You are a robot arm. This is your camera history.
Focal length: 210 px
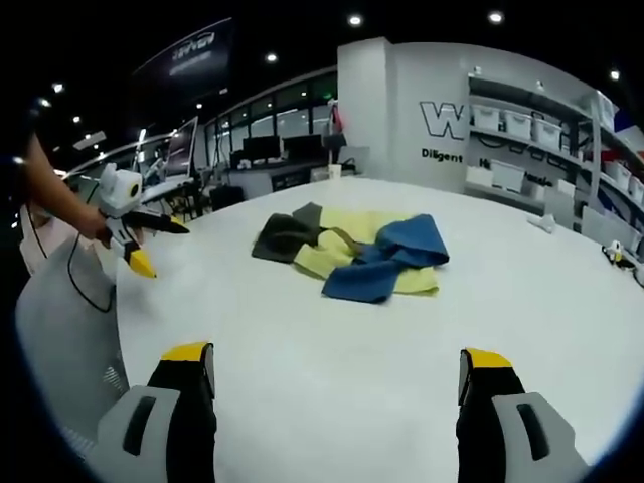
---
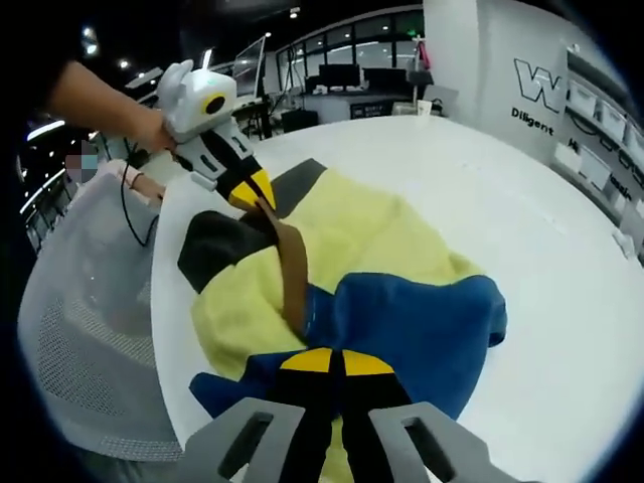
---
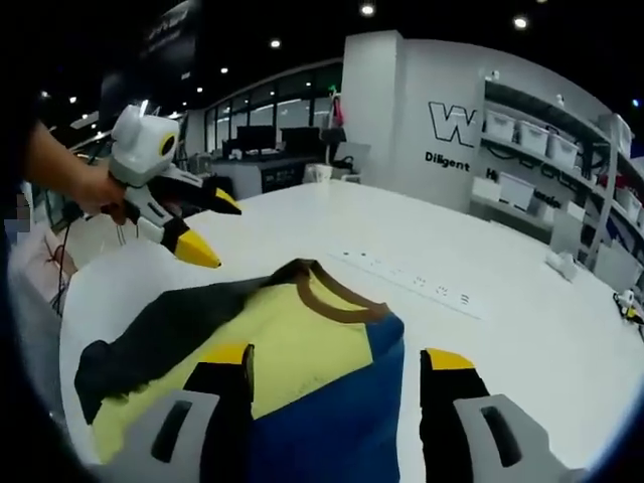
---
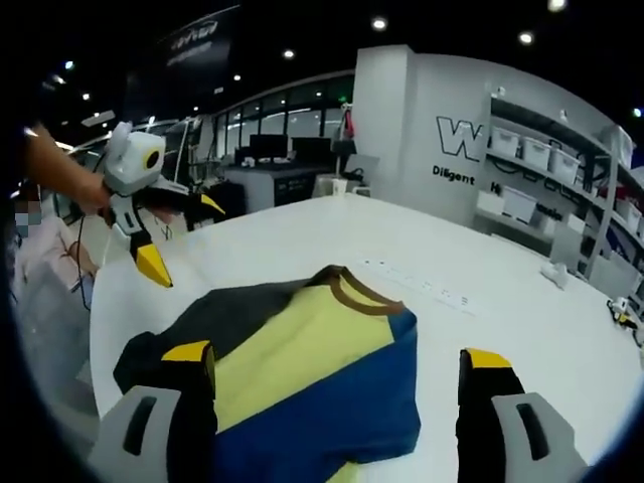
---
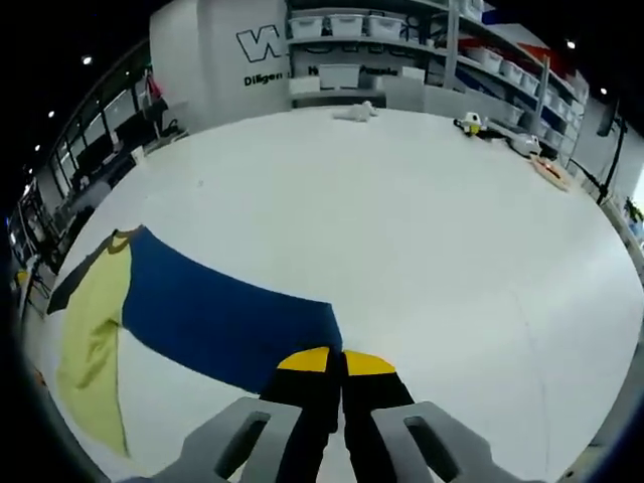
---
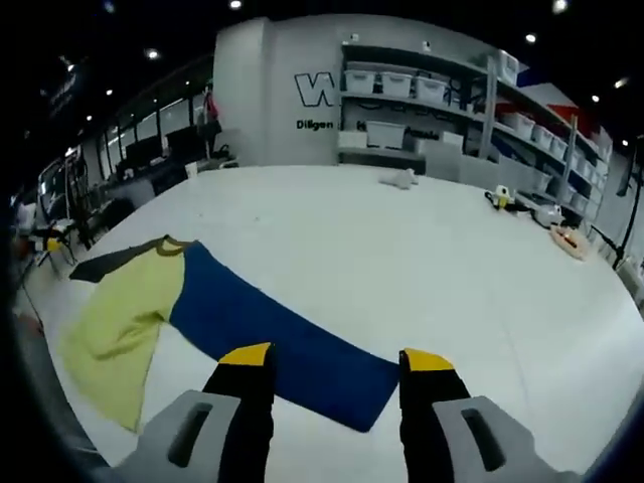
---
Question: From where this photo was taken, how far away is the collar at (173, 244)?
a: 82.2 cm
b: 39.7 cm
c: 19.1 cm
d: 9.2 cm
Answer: b: 39.7 cm

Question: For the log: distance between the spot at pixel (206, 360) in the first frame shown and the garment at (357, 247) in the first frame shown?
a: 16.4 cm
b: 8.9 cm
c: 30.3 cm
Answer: c: 30.3 cm

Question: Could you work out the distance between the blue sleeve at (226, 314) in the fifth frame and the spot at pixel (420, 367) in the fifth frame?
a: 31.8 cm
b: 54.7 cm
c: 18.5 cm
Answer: c: 18.5 cm

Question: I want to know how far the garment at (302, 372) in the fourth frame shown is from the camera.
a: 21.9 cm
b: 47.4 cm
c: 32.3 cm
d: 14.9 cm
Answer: a: 21.9 cm

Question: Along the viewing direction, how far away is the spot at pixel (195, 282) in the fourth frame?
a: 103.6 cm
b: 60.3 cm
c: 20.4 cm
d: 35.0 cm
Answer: d: 35.0 cm

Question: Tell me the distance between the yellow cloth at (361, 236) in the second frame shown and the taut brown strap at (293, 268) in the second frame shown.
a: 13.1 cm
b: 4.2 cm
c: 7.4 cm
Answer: c: 7.4 cm

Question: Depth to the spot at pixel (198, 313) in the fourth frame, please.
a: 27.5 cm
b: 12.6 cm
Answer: a: 27.5 cm

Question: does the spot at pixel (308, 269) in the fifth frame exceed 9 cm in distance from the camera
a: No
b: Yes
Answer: b: Yes

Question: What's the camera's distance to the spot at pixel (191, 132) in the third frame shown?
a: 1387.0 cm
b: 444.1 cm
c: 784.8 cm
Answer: b: 444.1 cm

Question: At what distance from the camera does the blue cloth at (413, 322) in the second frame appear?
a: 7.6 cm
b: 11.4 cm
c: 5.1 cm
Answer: b: 11.4 cm

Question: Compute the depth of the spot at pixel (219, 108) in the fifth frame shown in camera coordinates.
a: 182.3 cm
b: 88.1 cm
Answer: a: 182.3 cm

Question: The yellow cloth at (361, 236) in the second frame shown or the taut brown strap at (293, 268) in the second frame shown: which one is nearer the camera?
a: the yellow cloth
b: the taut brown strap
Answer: b: the taut brown strap

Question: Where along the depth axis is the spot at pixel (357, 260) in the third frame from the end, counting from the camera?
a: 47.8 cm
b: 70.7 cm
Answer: a: 47.8 cm

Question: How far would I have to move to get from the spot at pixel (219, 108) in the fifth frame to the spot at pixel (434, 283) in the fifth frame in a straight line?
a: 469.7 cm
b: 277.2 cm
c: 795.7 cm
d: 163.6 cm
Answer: b: 277.2 cm

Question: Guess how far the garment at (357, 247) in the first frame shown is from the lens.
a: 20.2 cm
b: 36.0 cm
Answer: b: 36.0 cm

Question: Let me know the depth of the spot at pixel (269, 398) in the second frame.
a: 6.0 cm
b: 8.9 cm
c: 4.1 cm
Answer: a: 6.0 cm

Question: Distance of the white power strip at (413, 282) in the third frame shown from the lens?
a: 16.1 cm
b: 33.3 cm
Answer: b: 33.3 cm

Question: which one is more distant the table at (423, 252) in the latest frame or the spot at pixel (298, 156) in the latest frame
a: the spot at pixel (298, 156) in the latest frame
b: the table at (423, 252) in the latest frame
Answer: a: the spot at pixel (298, 156) in the latest frame

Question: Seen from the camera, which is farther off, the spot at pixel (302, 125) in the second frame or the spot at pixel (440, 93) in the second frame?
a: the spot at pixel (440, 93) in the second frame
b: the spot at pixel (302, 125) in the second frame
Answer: b: the spot at pixel (302, 125) in the second frame

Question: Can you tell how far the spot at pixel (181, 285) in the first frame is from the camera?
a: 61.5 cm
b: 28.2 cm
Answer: b: 28.2 cm

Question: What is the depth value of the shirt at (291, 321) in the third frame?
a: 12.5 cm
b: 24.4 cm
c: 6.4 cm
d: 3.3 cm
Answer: b: 24.4 cm

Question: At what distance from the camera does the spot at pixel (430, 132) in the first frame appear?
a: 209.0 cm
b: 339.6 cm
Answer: a: 209.0 cm

